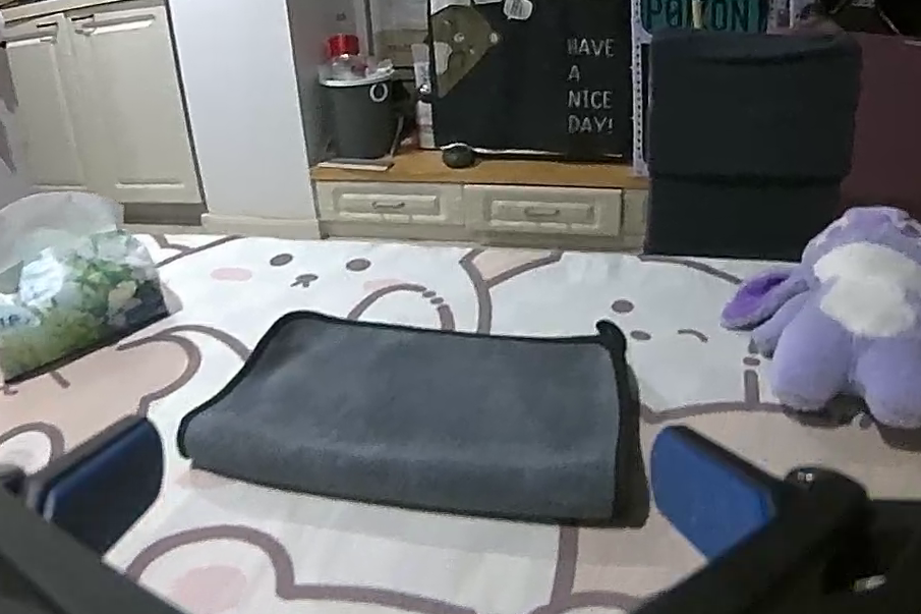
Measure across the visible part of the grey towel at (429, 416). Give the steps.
Physical size: about 30.8 cm
Edges: (198, 408), (635, 424)
Size in the image = sqrt((635 - 198)^2 + (424 - 408)^2) = 437 px
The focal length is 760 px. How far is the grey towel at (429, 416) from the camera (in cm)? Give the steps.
Depth = focal length * physical size / size in the image = 760 * 30.8 / 437 = 53.6 cm
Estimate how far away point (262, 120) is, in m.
2.428
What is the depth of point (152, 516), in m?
0.461
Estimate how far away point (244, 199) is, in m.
2.594
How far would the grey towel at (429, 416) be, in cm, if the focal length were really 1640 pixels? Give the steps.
Depth = focal length * physical size / size in the image = 1640 * 30.8 / 437 = 115.6 cm
